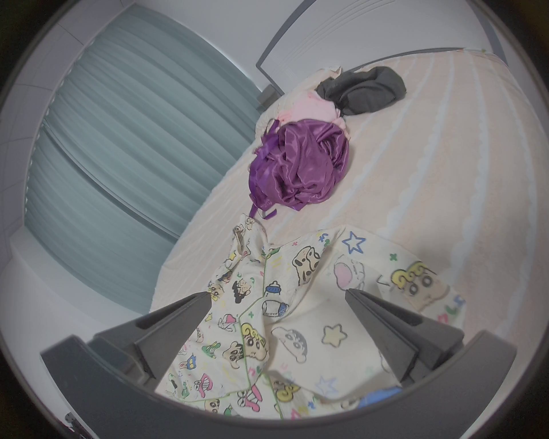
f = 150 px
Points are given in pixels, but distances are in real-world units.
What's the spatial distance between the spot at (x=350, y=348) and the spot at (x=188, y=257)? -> ~27.6 inches.
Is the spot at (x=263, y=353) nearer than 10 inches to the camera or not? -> Yes.
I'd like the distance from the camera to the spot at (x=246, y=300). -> ~8.7 inches.
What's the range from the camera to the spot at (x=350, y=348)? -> ~3.8 inches.
